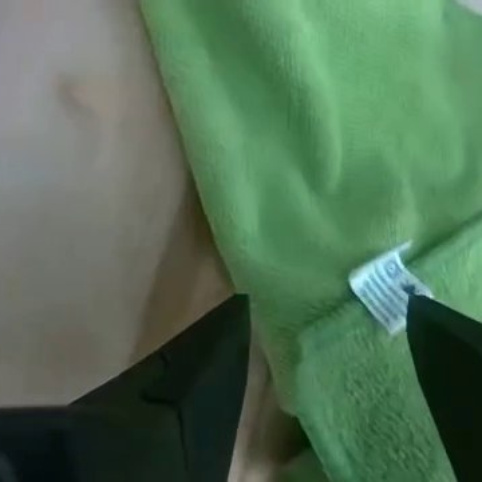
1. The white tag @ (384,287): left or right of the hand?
Right.
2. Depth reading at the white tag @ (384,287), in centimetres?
Approximately 12.4 centimetres.
